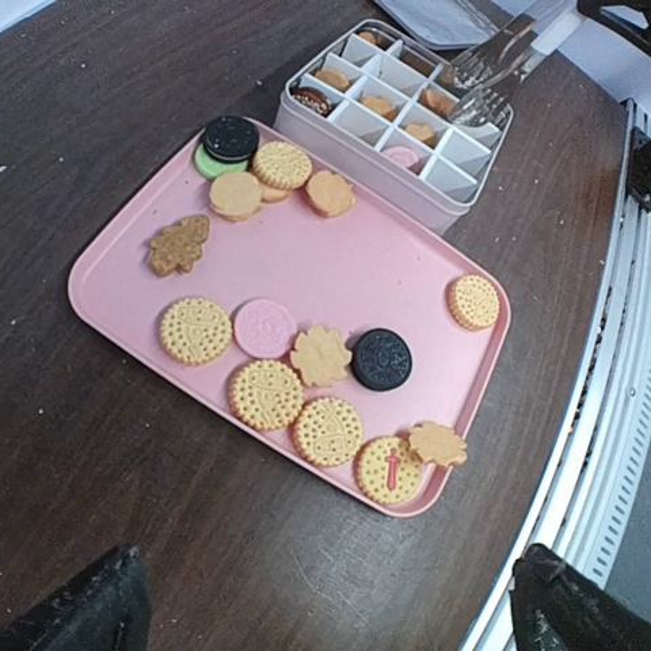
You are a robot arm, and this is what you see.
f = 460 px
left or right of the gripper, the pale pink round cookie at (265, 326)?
left
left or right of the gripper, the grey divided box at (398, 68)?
right
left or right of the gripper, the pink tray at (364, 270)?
right
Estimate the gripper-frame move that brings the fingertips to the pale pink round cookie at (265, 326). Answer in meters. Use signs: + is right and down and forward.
(-0.046, 0.035, 0.229)
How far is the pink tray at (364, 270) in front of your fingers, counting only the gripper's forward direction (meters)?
0.284
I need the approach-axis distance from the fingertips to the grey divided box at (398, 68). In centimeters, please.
40.1
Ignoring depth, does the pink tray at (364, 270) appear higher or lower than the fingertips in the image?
higher
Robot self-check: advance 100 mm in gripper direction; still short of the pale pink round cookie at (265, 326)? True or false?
true
